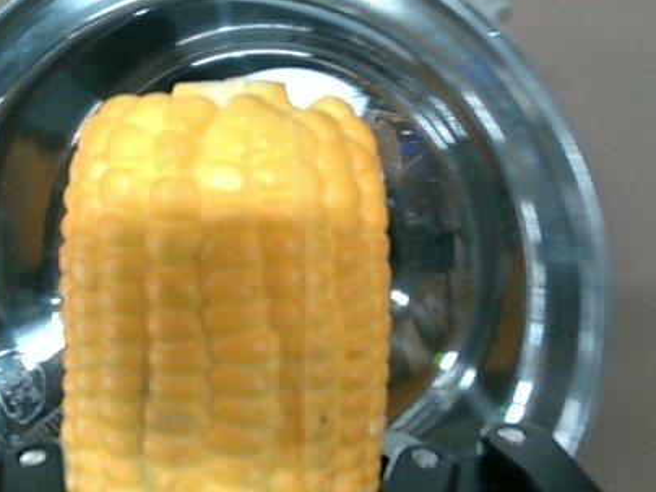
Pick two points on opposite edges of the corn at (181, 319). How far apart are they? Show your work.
Actual size ~ 4.6 cm
Opposite edges: (64, 319), (388, 319)
Size in the image = 388 - 64 = 324 px
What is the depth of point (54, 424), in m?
0.236
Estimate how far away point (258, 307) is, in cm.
8.1
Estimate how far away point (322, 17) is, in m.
0.219
